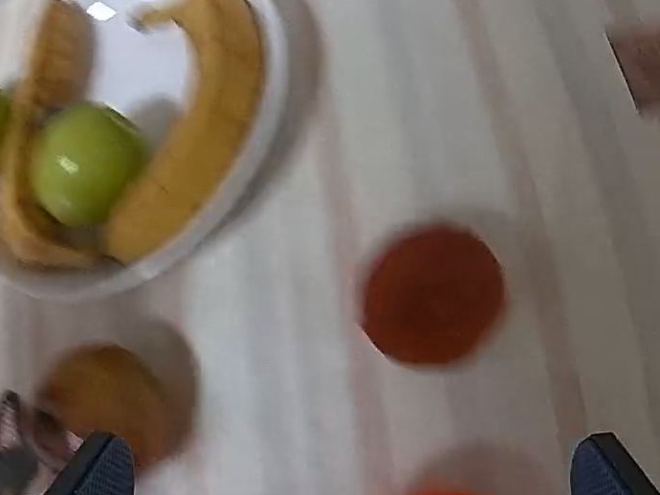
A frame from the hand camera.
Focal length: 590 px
Input: If a waterline drawn on the image rose steadily from its bottom edge, which of the green apple or the dark orange-red fruit at (433, 294) would it reach last?
A. the green apple B. the dark orange-red fruit
Output: A
Input: To get the green apple sliding away from the dark orange-red fruit at (433, 294), which side of it do I hit, left or right, camera view?
A. left B. right
Output: B
Input: Compared with the dark orange-red fruit at (433, 294), which side edge of the frame is the green apple farther from, right or left?
A. left B. right
Output: B
